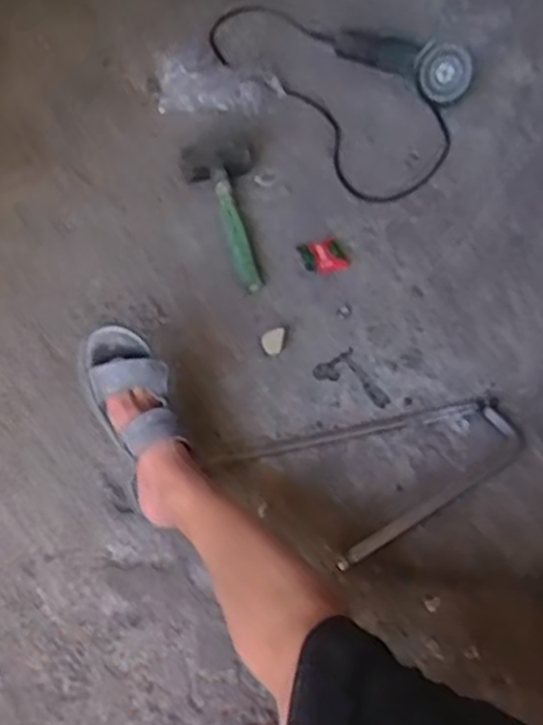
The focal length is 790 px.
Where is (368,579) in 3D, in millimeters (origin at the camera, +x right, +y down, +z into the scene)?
(119, 267, 950)

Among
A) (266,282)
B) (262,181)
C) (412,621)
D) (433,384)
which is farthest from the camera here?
(262,181)

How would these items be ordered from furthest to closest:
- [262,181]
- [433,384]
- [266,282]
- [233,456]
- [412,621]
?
[262,181], [266,282], [433,384], [233,456], [412,621]

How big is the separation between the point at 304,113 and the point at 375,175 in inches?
7.89

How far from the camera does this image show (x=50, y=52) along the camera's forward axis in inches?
66.67

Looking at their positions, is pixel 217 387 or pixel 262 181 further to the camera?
pixel 262 181

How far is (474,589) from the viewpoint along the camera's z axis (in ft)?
3.136

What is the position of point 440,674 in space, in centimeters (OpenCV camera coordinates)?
(19.9, 36.5, 89.7)

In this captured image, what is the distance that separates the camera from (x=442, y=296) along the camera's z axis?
4.161 feet

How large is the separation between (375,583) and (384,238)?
0.618 m

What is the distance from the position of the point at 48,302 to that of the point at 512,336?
704 mm

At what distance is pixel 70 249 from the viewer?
1.346 meters

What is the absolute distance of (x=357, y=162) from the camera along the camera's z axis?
1.472 metres

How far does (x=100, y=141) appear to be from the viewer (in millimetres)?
1516

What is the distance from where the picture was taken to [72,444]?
1064mm

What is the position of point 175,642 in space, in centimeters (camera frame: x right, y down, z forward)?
(-11.3, 33.2, 89.2)

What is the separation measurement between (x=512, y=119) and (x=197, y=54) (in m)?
0.598

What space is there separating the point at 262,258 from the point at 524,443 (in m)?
0.500

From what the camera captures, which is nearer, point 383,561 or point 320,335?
point 383,561

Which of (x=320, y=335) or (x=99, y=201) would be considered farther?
(x=99, y=201)

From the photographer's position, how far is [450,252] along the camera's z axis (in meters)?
1.335

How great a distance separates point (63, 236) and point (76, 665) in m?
0.753

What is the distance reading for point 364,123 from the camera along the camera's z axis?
1526 millimetres
